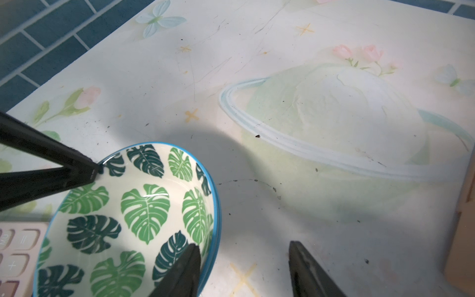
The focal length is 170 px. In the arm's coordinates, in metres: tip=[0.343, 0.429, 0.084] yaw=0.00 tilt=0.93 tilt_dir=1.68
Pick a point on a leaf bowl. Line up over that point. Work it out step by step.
Leaf bowl: at (126, 224)
Where the gripper would land: (251, 246)
Error right in the image ≈ -0.105 m
Error up in the image ≈ 0.016 m
Image right, in the arm's axes = (cos(yaw), sin(yaw)) = (cos(0.00), sin(0.00)) = (1.000, 0.000)
Image up, in the arm's axes = (-sin(yaw), cos(yaw)) = (0.000, 1.000)
Move = error right × image right + error up × image up = -0.105 × (1.000, 0.000) + 0.016 × (0.000, 1.000) = (-0.105, 0.016) m
New position = tip + move = (0.343, 0.429) + (-0.105, 0.016) = (0.238, 0.445) m
Length of the move = √((-0.105)² + 0.016²) = 0.106 m
Lined up before moving (within 0.02 m)? 0.106 ≥ 0.02, so no
